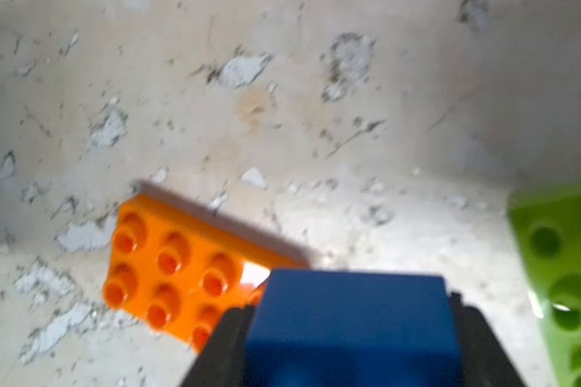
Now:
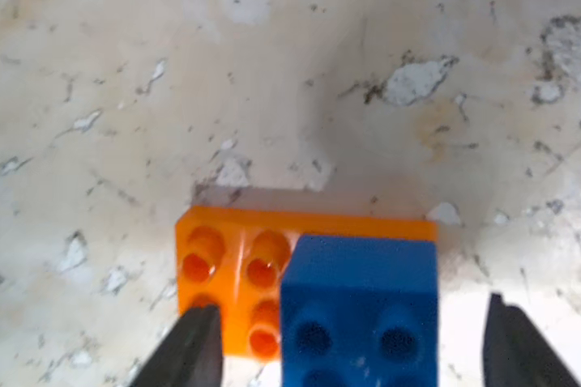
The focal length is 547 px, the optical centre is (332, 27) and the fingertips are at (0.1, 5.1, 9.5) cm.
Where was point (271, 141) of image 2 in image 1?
[142, 102]
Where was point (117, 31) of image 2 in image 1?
[52, 5]
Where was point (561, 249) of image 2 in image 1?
[334, 219]
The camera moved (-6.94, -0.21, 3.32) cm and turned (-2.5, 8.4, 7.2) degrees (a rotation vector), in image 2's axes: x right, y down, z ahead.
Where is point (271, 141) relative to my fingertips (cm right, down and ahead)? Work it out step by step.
Same point in image 1: (142, 102)
Lens distortion: small
Without the rotation = (142, 102) rotated by (2.5, -8.4, -7.2) degrees = (59, 112)
Disparity in x = 59 − 271 = -212 px
Pixels from centre = 59 − 332 = -273 px
Depth = (focal length × move right − pixels from centre × move ahead) ÷ disparity = (547 × (-6.94) − (-273) × 3.32) ÷ (-212) = (-3796.18 − (-906.36)) ÷ (-212) = -2889.82 ÷ (-212) = 13.6 cm
Right of the camera = (x − centre x) × depth ÷ focal length = (271 − 332) × 13.6 ÷ 547 = -1.5 cm
Down from the camera = (y − centre y) × depth ÷ focal length = (141 − 27) × 13.6 ÷ 547 = 2.8 cm
From the fingertips = (right, down, depth) − fingertips = (-1.5, 2.8, 13.6) − (0.1, 5.1, 9.5) = (-1.6, -2.3, 4.1) cm
Would closing now pinch that exact spot? no
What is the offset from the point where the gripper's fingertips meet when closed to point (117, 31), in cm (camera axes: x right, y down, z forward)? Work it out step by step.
Same point in image 1: (52, 5)
Lens distortion: small
Without the rotation = (52, 5) rotated by (2.5, -8.4, -7.2) degrees = (-61, 22)
Disparity in x = -61 − 117 = -178 px
Pixels from centre = -61 − 332 = -393 px
Depth = (focal length × move right − pixels from centre × move ahead) ÷ disparity = (547 × (-6.94) − (-393) × 3.32) ÷ (-178) = (-3796.18 − (-1304.76)) ÷ (-178) = -2491.42 ÷ (-178) = 14.0 cm
Right of the camera = (x − centre x) × depth ÷ focal length = (117 − 332) × 14.0 ÷ 547 = -5.5 cm
Down from the camera = (y − centre y) × depth ÷ focal length = (31 − 27) × 14.0 ÷ 547 = 0.1 cm
From the fingertips = (right, down, depth) − fingertips = (-5.5, 0.1, 14.0) − (0.1, 5.1, 9.5) = (-5.6, -5.0, 4.5) cm
Would closing now pinch that exact spot? no
